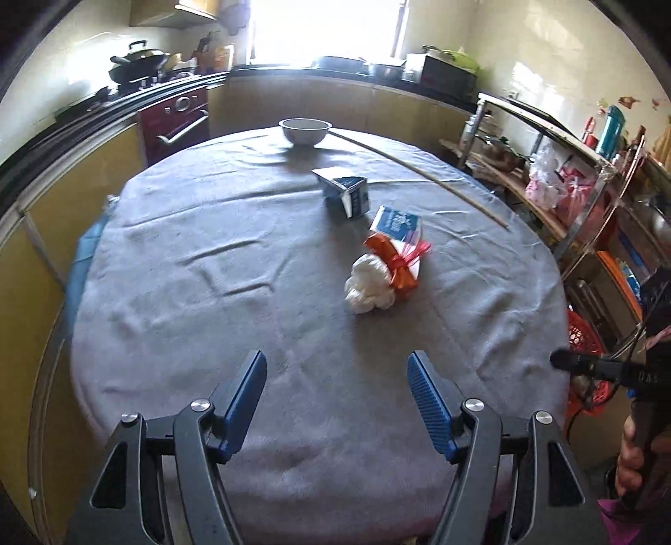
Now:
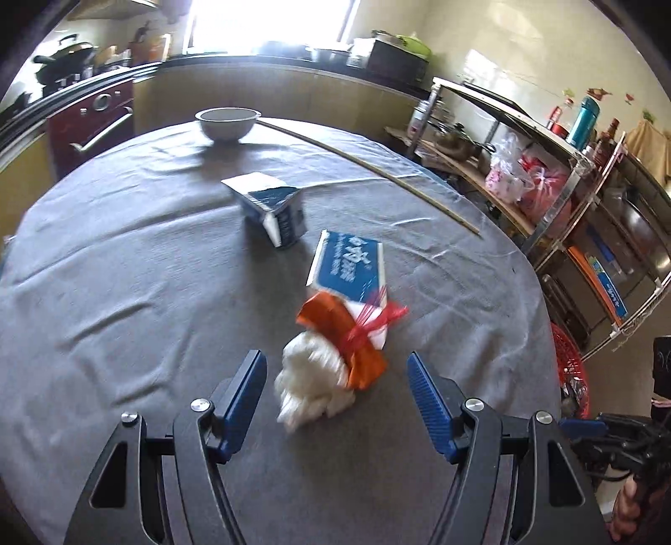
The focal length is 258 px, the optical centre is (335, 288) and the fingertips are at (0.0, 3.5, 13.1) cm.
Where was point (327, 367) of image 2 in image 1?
[378, 269]
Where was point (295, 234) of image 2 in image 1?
[361, 210]
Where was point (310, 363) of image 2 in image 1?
[369, 267]
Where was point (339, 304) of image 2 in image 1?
[388, 240]
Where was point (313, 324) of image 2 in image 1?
[372, 249]
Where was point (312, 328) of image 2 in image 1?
[371, 251]
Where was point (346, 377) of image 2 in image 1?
[390, 277]
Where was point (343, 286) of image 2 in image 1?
[391, 233]
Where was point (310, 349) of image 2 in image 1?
[369, 260]
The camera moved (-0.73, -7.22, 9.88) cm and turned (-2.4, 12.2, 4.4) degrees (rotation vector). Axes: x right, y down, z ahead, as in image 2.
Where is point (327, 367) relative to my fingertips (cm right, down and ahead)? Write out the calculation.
Match in image 1: (378, 269)
Lens distortion: small
With the camera's turn undone = (378, 269) rotated by (2.4, -12.2, -4.4) degrees = (321, 257)
Parallax in y = 257 - 367 = -110 px
Pixels from centre = 257 - 288 = -31 px
Depth = (focal length * move down - pixels from centre * move ahead) / parallax = (258 * (-7.22) - (-31) * 9.88) / (-110) = (-1862.76 - (-306.28)) / (-110) = -1556.48 / (-110) = 14.1 cm
Right of the camera: about -0.4 cm
Down from the camera: about 4.5 cm
From the fingertips = (right, down, depth) - fingertips = (-0.4, 4.5, 14.1) - (0.0, 3.5, 13.1) = (-0.4, 1.0, 1.0) cm
Between the fingers? maybe
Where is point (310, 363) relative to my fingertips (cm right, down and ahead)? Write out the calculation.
Match in image 1: (369, 267)
Lens distortion: small
With the camera's turn undone = (369, 267) rotated by (2.4, -12.2, -4.4) degrees = (312, 256)
Parallax in y = 256 - 363 = -107 px
Pixels from centre = 256 - 288 = -32 px
Depth = (focal length * move down - pixels from centre * move ahead) / parallax = (258 * (-7.22) - (-32) * 9.88) / (-107) = (-1862.76 - (-316.16)) / (-107) = -1546.6 / (-107) = 14.5 cm
Right of the camera: about -1.4 cm
Down from the camera: about 4.4 cm
From the fingertips = (right, down, depth) - fingertips = (-1.4, 4.4, 14.5) - (0.0, 3.5, 13.1) = (-1.4, 0.9, 1.4) cm
Between the fingers? maybe
